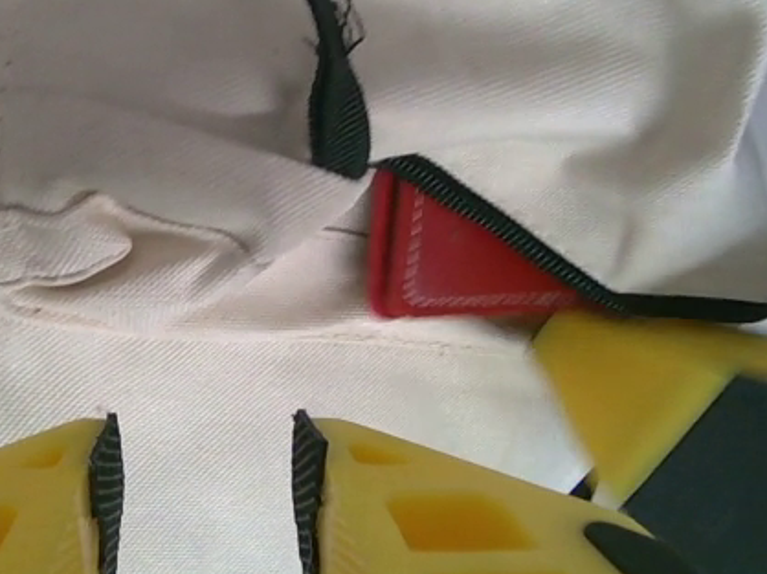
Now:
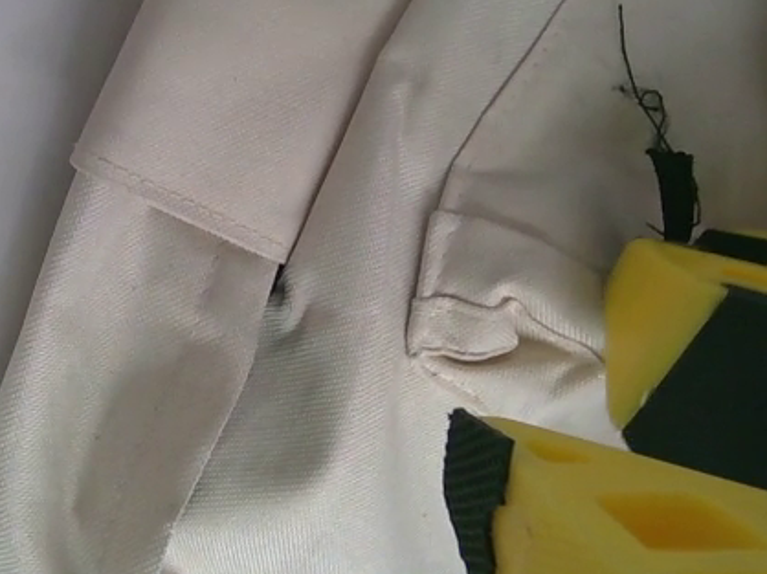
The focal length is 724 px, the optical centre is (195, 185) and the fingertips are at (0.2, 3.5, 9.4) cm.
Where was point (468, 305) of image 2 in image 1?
[32, 215]
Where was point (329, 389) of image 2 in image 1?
out of view
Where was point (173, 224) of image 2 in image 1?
out of view
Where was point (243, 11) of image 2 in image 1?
out of view
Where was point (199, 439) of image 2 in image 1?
out of view
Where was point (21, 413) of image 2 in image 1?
out of view
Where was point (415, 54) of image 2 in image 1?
out of view
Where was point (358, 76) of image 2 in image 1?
out of view
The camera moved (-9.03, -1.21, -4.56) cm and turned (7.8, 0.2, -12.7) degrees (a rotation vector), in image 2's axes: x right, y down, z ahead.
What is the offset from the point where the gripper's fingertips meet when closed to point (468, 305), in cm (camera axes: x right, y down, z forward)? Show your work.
In image 1: (32, 215)
Lens distortion: small
Corrected for the turn = (32, 215) rotated by (-7.8, -0.2, 12.7) degrees = (14, 277)
Shift in x = 14 − 468 = -454 px
Pixels from centre = 14 − 195 = -181 px
Depth = (focal length × move right − pixels from centre × move ahead) ÷ shift = (724 × (-9.03) − (-181) × (-4.56)) ÷ (-454) = (-6537.72 − 825.36) ÷ (-454) = -7363.08 ÷ (-454) = 16.2 cm
Right of the camera = (x − centre x) × depth ÷ focal length = (468 − 195) × 16.2 ÷ 724 = 6.1 cm
Down from the camera = (y − centre y) × depth ÷ focal length = (305 − 185) × 16.2 ÷ 724 = 2.7 cm
Offset = (right, down, depth) − fingertips = (6.1, 2.7, 16.2) − (0.2, 3.5, 9.4) = (5.9, -0.8, 6.8) cm
Between the fingers? no
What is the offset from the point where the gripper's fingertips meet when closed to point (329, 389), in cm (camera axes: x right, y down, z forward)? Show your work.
In image 1: out of view, so can't triangulate
Depth by eye ≈ 16.2 cm
Right of the camera = (x − centre x) × depth ÷ focal length = (329 − 195) × 16.2 ÷ 724 = 3.0 cm
Down from the camera = (y − centre y) × depth ÷ focal length = (389 − 185) × 16.2 ÷ 724 = 4.6 cm
Offset = (right, down, depth) − fingertips = (3.0, 4.6, 16.2) − (0.2, 3.5, 9.4) = (2.8, 1.1, 6.8) cm
Between the fingers? no
